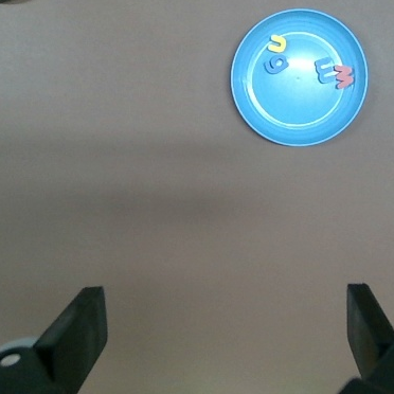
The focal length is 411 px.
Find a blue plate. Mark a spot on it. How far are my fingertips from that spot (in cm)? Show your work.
Where the fingertips would meet: at (227, 290), depth: about 16.4 cm
Blue plate: at (300, 113), depth: about 61.9 cm
Ahead = object depth - fingertip depth = 61.9 - 16.4 = 45.5 cm
Right of the fingertips: about 8.0 cm
Down from the fingertips: about -10.1 cm
Distance = sqrt(ahead^2 + right^2 + down^2) = sqrt(45.5^2 + 8.0^2 + (-10.1)^2) = 47.3 cm
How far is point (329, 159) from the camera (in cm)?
63.1
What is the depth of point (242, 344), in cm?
67.1
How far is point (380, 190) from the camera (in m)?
0.63
